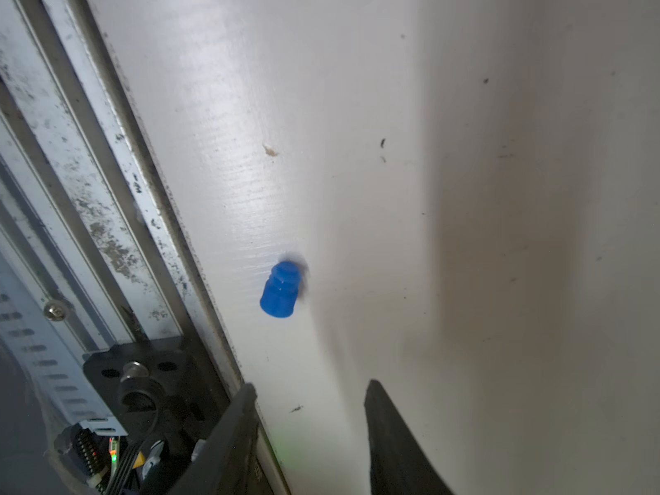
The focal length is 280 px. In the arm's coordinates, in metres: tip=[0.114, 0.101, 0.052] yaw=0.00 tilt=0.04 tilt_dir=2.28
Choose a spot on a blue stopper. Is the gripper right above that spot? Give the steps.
Blue stopper: pixel (279, 294)
Going straight down, the gripper lands at: (308, 303)
Error right in the image ≈ -0.012 m
Error up in the image ≈ 0.015 m
Image right, in the arm's axes = (cos(yaw), sin(yaw)) = (cos(0.00), sin(0.00)) = (1.000, 0.000)
Image up, in the arm's axes = (-sin(yaw), cos(yaw)) = (0.000, 1.000)
Move = error right × image right + error up × image up = -0.012 × (1.000, 0.000) + 0.015 × (0.000, 1.000) = (-0.012, 0.015) m
Goal = tip + move = (0.114, 0.101) + (-0.012, 0.015) = (0.102, 0.116) m
Length of the move = √((-0.012)² + 0.015²) = 0.019 m
Lined up (within 0.02 m)? 0.019 < 0.02, so yes
